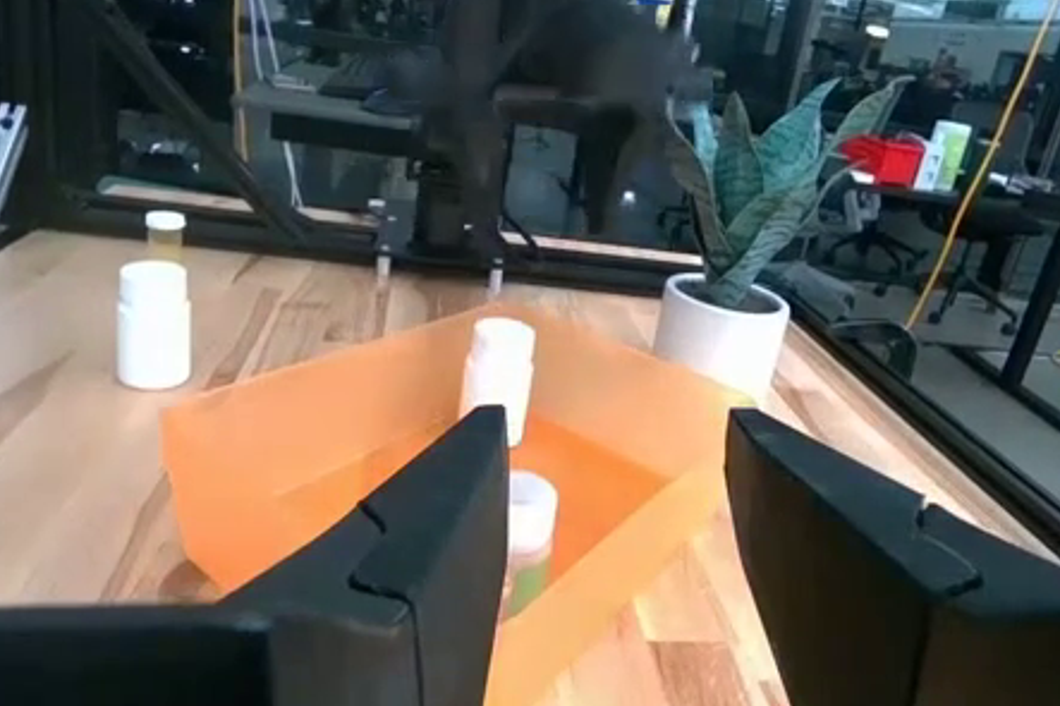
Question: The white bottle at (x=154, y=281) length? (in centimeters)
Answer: Around 7.5 cm, longest side.

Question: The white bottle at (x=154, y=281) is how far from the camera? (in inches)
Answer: 17.6 in from the camera.

